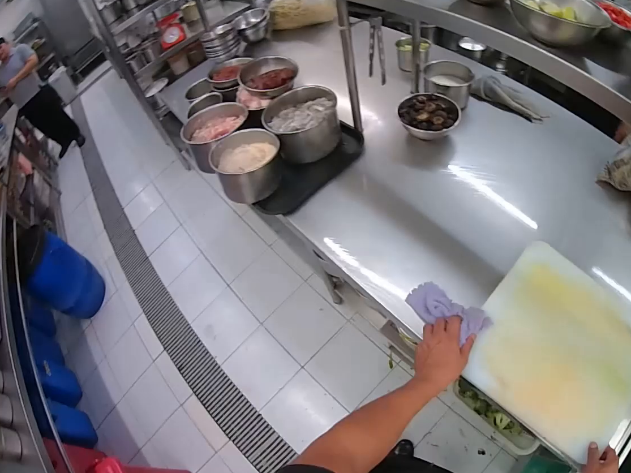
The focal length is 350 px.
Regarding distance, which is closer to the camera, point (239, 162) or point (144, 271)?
point (239, 162)

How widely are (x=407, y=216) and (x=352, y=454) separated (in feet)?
1.91

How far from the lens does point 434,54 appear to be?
3.420 feet

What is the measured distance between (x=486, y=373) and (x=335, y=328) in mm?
1066

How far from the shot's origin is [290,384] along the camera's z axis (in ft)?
4.84

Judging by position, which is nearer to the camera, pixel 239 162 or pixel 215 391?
pixel 239 162

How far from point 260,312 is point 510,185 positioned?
1.29 m

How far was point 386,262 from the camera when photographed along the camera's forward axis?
0.75 meters

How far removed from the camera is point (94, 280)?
1.82 meters

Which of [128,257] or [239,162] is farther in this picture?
[128,257]

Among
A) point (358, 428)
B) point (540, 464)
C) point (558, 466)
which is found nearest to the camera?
point (358, 428)

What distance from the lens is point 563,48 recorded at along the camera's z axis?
1.153 ft

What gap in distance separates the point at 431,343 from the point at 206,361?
1.37 meters

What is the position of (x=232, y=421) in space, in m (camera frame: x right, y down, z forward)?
(-0.423, 0.830, 1.420)

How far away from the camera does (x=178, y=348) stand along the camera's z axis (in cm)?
167.9

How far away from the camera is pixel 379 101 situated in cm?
103.9

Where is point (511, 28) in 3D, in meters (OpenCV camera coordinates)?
(0.272, -0.325, 0.395)

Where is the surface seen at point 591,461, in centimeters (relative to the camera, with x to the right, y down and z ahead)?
(47.6, 41.0, 37.9)

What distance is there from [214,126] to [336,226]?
0.52 metres

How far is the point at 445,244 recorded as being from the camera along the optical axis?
762mm

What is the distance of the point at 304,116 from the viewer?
2.853 feet

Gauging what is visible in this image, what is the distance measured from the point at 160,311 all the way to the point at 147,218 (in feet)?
2.50

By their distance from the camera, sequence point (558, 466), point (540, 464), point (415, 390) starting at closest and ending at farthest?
point (415, 390), point (558, 466), point (540, 464)
